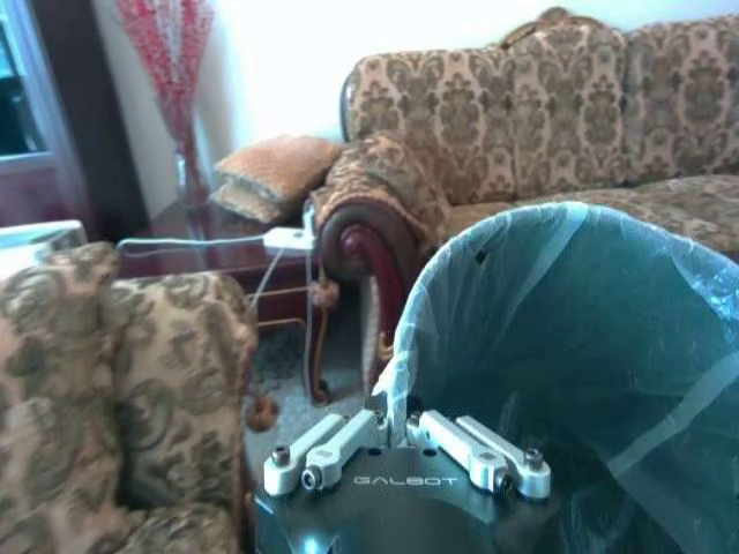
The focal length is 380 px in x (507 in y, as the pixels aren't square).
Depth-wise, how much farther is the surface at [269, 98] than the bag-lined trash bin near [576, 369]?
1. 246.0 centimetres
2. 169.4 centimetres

2

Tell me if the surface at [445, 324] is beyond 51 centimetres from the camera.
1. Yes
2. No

2

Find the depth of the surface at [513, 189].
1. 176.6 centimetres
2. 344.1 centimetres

1

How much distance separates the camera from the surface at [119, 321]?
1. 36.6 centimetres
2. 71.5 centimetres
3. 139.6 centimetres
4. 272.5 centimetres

2

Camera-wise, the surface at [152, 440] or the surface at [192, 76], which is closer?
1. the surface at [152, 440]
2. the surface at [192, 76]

1

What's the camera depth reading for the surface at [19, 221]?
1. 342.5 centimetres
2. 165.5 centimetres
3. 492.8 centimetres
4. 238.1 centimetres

2

